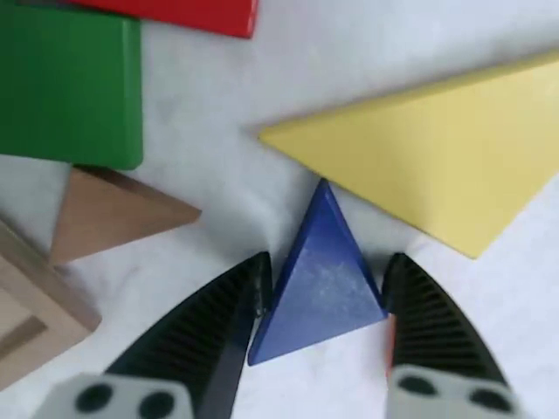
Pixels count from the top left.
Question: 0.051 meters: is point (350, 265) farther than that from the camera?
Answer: Yes.

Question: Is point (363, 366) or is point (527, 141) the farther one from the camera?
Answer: Point (363, 366).

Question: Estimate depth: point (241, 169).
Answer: 0.113 meters.

